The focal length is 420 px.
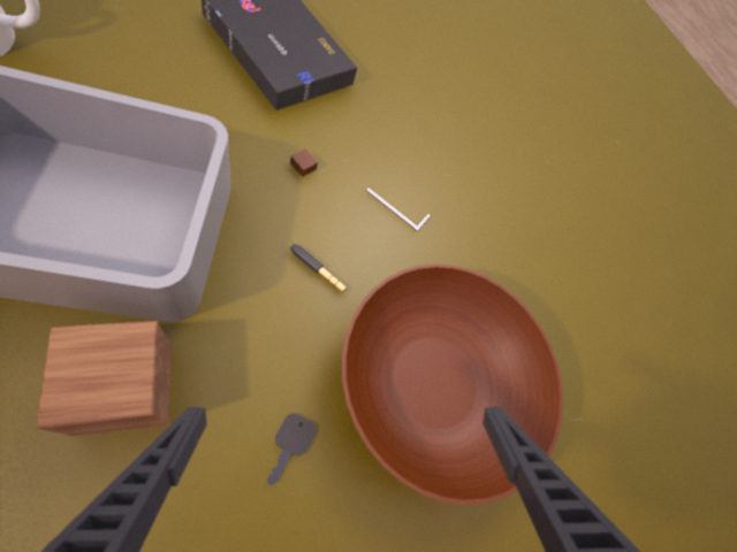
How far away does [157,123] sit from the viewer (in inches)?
13.85

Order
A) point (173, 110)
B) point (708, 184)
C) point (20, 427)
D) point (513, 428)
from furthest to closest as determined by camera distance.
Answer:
point (708, 184) > point (173, 110) > point (20, 427) > point (513, 428)

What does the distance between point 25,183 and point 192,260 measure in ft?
0.62

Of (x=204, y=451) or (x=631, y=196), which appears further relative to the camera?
(x=631, y=196)

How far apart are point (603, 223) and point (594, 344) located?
0.543ft

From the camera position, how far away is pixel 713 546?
0.38m

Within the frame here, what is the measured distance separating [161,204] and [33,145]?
0.12 meters

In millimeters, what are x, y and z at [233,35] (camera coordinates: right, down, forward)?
(-146, -261, 459)

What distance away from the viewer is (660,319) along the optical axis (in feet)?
1.57

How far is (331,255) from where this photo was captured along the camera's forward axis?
0.41m

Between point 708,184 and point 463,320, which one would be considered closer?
point 463,320

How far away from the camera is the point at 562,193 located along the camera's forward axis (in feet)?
1.72

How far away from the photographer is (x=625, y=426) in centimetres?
41.0

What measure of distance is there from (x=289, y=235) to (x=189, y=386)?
16.0 centimetres

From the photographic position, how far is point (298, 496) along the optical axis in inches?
12.42

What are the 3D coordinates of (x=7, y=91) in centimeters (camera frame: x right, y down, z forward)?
(-28.4, -14.5, 33.3)

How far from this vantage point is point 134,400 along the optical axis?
0.26 m
